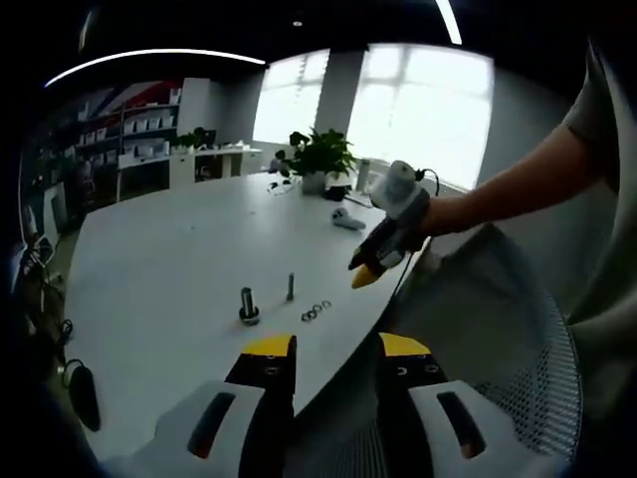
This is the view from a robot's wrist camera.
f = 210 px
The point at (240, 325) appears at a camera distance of 31.9 cm.
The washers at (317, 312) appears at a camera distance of 38.6 cm.
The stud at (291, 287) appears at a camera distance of 38.7 cm.
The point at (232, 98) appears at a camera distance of 396.4 cm.
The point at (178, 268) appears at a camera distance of 39.8 cm.
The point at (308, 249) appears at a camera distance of 58.9 cm.
